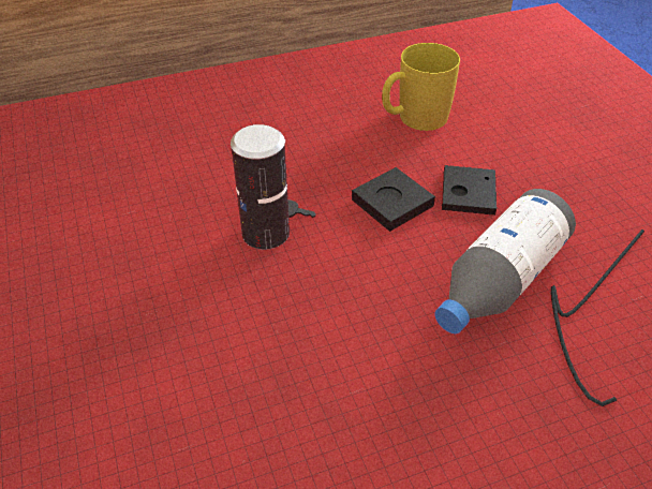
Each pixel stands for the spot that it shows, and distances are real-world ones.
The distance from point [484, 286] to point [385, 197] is 7.7 inches.
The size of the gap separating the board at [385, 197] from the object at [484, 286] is 3.4 inches.
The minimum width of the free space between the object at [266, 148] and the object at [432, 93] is 8.6 inches.
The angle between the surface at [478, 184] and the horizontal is 0 deg.
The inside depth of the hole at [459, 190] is 0.2 inches.
